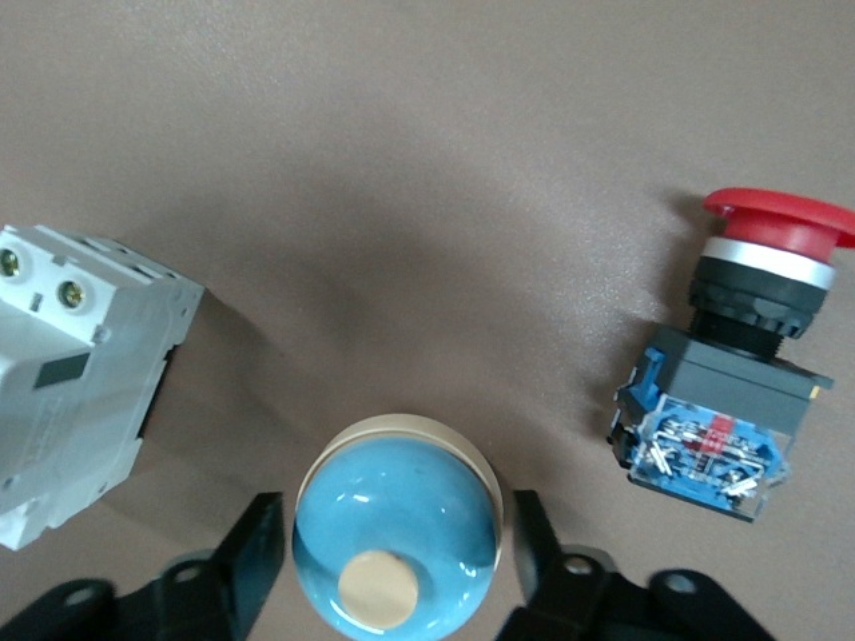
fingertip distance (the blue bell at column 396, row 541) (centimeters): 3.7
